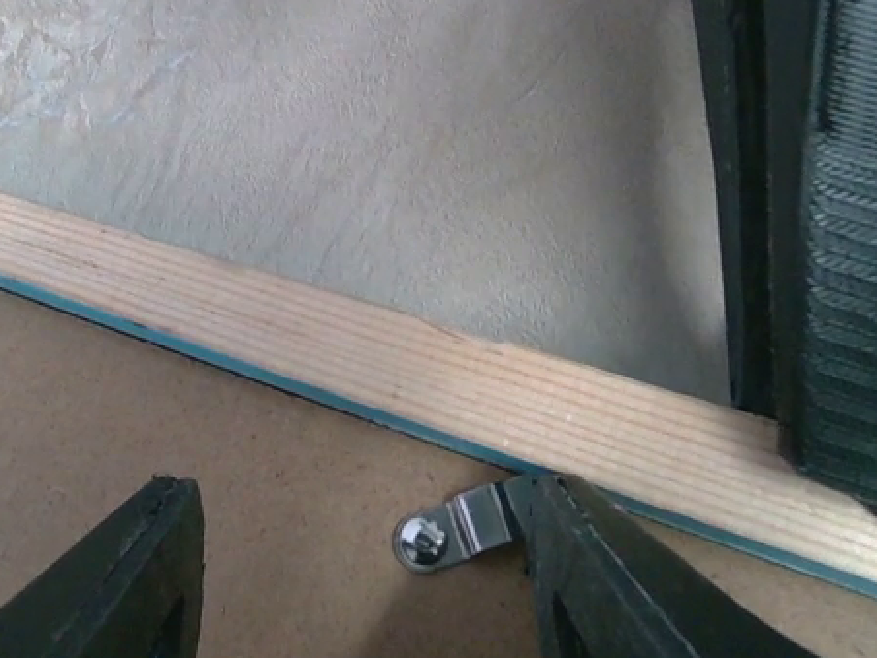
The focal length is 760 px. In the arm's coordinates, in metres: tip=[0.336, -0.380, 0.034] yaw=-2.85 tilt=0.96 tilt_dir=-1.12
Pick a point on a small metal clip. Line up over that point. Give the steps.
Small metal clip: at (453, 532)
Where the gripper would land: (386, 539)
Error right in the image ≈ 0.010 m
Error up in the image ≈ 0.000 m
Image right, in the arm's axes = (cos(yaw), sin(yaw)) = (cos(-2.85), sin(-2.85)) = (-0.958, -0.287)
Image up, in the arm's axes = (-sin(yaw), cos(yaw)) = (0.287, -0.958)
Move = error right · image right + error up · image up = 0.010 · (-0.958, -0.287) + 0.000 · (0.287, -0.958) = (-0.010, -0.003) m
Goal = tip + move = (0.336, -0.380) + (-0.010, -0.003) = (0.326, -0.383) m
Distance to move = √((-0.010)² + (-0.003)²) = 0.010 m
Already lined up (within 0.02 m)? 0.010 < 0.02, so yes
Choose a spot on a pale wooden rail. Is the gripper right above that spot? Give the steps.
Pale wooden rail: at (313, 340)
Where the gripper would land: (386, 539)
Error right in the image ≈ -0.008 m
Error up in the image ≈ 0.028 m
Image right, in the arm's axes = (cos(yaw), sin(yaw)) = (cos(-2.85), sin(-2.85)) = (-0.958, -0.287)
Image up, in the arm's axes = (-sin(yaw), cos(yaw)) = (0.287, -0.958)
Move = error right · image right + error up · image up = -0.008 · (-0.958, -0.287) + 0.028 · (0.287, -0.958) = (0.016, -0.025) m
Goal = tip + move = (0.336, -0.380) + (0.016, -0.025) = (0.352, -0.405) m
Distance to move = √(0.016² + (-0.025)²) = 0.030 m
Lined up (within 0.02 m)? 0.030 ≥ 0.02, so no
